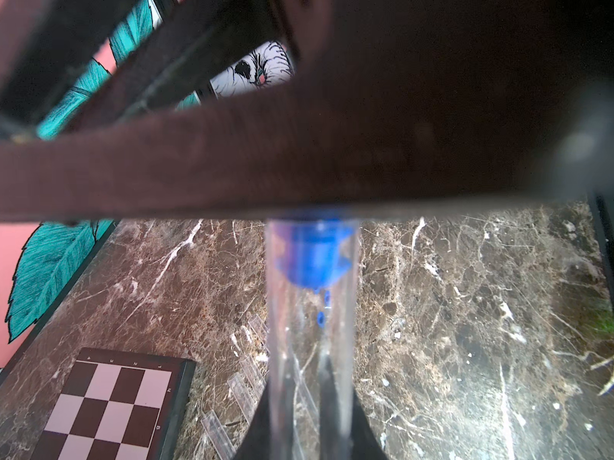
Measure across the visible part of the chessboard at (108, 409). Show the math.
True size ≈ 14.8 cm
Edge pixels: (55, 403), (182, 418)
Size in pixels = √((182 − 55)² + (418 − 403)²) = 128 px
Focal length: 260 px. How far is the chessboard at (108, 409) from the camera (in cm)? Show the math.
Depth = focal length × true size / size in pixels = 260 × 14.8 / 128 = 30.1 cm
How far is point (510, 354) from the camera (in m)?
0.293
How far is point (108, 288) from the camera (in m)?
0.393
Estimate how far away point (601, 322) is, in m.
0.297
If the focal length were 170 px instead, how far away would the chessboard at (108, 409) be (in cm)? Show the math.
Depth = focal length × true size / size in pixels = 170 × 14.8 / 128 = 19.7 cm
